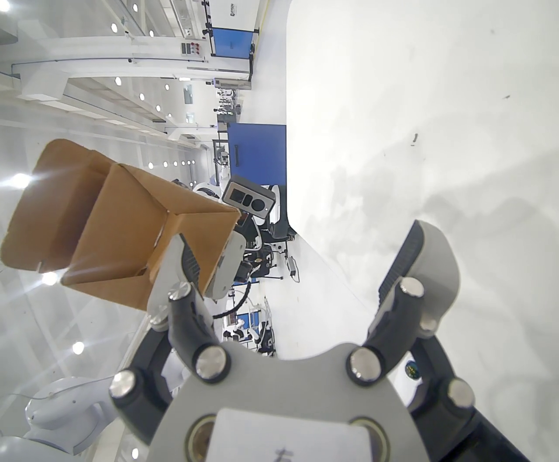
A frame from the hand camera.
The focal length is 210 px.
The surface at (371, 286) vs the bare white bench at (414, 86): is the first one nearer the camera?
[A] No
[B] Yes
A
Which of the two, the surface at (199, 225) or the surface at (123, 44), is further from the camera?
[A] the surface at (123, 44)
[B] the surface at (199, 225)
A
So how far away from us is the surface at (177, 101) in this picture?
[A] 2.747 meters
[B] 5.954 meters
B
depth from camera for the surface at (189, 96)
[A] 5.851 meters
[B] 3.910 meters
A
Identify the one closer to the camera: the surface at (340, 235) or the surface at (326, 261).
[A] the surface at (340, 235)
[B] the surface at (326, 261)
A
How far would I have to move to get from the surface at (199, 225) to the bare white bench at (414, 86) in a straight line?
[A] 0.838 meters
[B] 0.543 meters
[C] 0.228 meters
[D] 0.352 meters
C
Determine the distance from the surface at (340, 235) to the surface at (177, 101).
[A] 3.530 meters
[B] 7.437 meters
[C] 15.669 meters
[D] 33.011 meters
B
